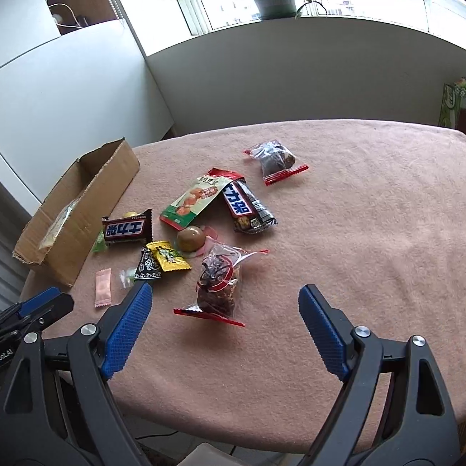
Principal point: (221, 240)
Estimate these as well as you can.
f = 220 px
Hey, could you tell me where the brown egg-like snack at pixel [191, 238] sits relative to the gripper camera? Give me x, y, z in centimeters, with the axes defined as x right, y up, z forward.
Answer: (-3.1, -1.2, 21.0)
